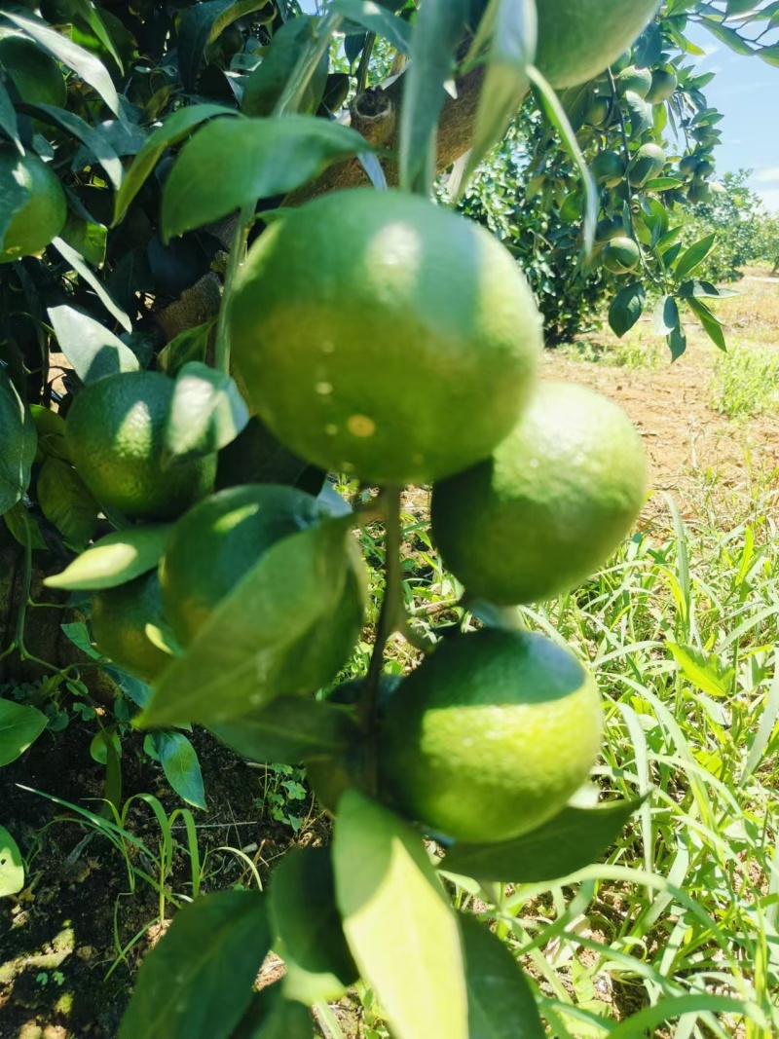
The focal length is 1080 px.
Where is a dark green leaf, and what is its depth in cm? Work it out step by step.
Pixel: (259, 633)
Edge pixels: (175, 724), (348, 521)
Span in the image = sqrt((348 - 175)^2 + (724 - 521)^2) = 267 px
Physical span ≈ 5.6 cm
Depth = focal length * physical span / span in the image = 1080 * 5.6 / 267 = 22.7 cm
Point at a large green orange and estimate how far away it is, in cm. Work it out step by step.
Pixel: (386, 335)
Edge pixels: (245, 266), (523, 403)
Span in the image = sqrt((523 - 245)^2 + (403 - 266)^2) = 310 px
Physical span ≈ 6.9 cm
Depth = focal length * physical span / span in the image = 1080 * 6.9 / 310 = 24.0 cm
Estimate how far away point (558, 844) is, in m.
0.299
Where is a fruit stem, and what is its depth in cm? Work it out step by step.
Pixel: (385, 624)
Edge pixels: (368, 789), (397, 487)
Span in the image = sqrt((397 - 368)^2 + (789 - 487)^2) = 303 px
Physical span ≈ 8.1 cm
Depth = focal length * physical span / span in the image = 1080 * 8.1 / 303 = 28.9 cm
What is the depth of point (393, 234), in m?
0.238
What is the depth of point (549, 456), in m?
0.285
